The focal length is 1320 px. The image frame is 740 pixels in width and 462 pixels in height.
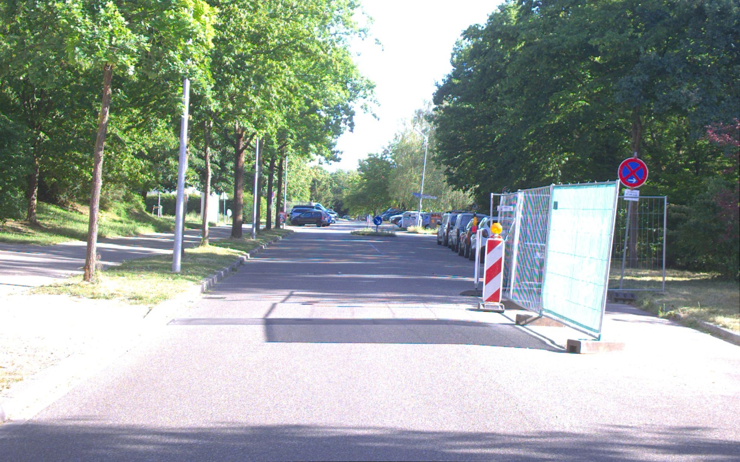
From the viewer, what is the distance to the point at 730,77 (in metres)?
33.8

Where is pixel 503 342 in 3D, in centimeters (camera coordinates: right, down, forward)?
(164, 140, 1593)

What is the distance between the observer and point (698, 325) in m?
20.8

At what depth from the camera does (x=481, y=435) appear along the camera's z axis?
30.4 feet

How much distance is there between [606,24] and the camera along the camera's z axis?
1360 inches

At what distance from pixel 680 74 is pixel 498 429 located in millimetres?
25246

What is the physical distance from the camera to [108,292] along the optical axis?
2094cm

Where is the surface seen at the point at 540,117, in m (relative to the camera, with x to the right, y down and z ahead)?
(5.95, -3.73, 45.45)

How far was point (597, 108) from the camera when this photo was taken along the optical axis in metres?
44.0

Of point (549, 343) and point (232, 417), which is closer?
point (232, 417)

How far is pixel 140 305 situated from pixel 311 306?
3222mm

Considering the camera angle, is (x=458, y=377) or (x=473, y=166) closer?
(x=458, y=377)

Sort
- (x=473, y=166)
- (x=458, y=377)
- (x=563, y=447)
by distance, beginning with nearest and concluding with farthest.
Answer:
1. (x=563, y=447)
2. (x=458, y=377)
3. (x=473, y=166)

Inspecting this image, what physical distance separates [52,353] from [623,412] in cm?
589

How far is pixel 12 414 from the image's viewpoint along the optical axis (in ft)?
31.4

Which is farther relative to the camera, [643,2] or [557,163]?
[557,163]

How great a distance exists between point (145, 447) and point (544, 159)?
4103 cm

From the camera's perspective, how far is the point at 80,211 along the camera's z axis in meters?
60.8

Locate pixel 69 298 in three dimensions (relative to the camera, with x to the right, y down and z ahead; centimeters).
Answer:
(-453, 109, 2006)

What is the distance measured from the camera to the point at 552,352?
15.1 m

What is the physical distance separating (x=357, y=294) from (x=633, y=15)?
13645 millimetres

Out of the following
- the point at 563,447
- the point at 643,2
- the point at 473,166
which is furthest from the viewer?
the point at 473,166

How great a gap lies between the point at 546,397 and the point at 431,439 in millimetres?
2407
